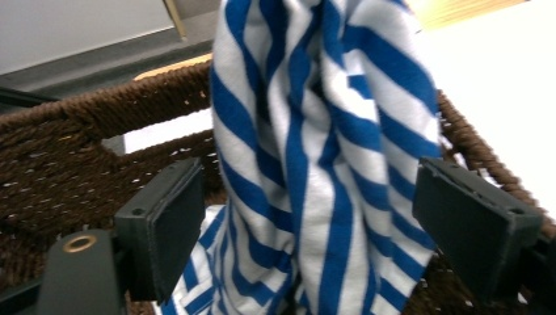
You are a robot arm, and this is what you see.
Operator: Along the viewing direction, how far away is the cloth near (315, 138) in cm?
Robot: 10.0 centimetres
Operator: Estimate the camera's range to the point at (396, 24). In cm, please.
Robot: 8.8 centimetres
Operator: Tell me the distance from the viewpoint to the point at (66, 49). In cm, please.
Robot: 115.4 centimetres
Operator: What's the camera's distance to the point at (310, 155) in cm?
Robot: 10.1 centimetres
Operator: So how far away from us is the point at (357, 192) in this picture in cm?
Robot: 10.3 centimetres
